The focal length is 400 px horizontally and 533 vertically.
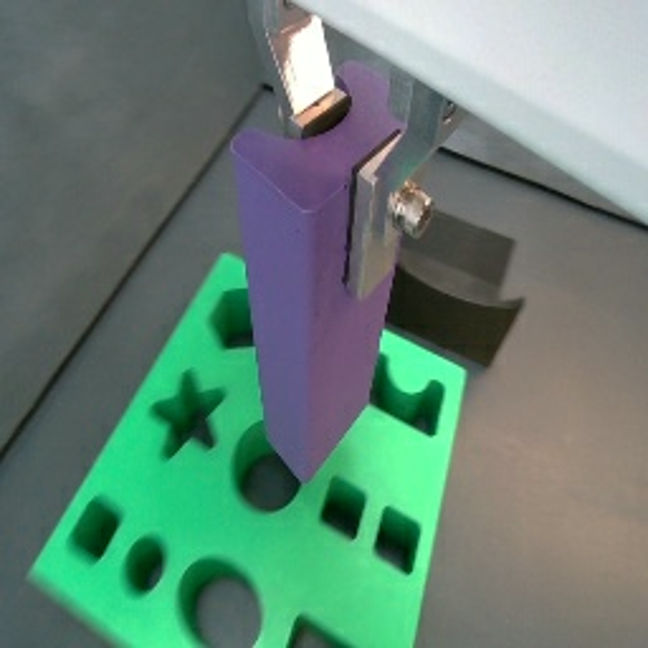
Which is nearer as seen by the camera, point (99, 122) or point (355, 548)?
point (355, 548)

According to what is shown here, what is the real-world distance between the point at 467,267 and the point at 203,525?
321 mm

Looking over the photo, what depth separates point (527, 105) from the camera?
6.1cm

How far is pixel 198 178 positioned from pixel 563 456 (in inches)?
17.66

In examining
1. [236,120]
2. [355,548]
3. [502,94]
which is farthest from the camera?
[236,120]

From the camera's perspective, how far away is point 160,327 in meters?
0.388

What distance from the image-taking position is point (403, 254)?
1.421 feet

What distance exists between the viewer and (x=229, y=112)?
53.3 centimetres

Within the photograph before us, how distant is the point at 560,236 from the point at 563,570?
292 millimetres

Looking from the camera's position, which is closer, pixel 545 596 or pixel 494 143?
pixel 545 596

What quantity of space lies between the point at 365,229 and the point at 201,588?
24.7 centimetres

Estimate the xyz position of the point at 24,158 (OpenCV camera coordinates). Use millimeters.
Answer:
(-245, -106, 329)

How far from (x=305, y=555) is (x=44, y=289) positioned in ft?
0.931

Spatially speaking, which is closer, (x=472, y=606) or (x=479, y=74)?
(x=479, y=74)

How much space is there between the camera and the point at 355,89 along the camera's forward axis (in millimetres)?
144

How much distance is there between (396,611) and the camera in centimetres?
24.2

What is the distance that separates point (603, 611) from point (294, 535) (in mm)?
234

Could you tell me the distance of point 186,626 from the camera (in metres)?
0.240

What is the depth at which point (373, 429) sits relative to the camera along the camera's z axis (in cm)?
29.5

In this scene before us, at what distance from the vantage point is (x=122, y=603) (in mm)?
238

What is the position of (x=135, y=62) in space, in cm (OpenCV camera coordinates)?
(-18.7, -20.5, 40.5)

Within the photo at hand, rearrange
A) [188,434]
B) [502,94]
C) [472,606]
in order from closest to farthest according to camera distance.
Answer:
1. [502,94]
2. [472,606]
3. [188,434]

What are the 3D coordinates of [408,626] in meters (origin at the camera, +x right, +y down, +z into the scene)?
(0.056, 0.136, 0.238)
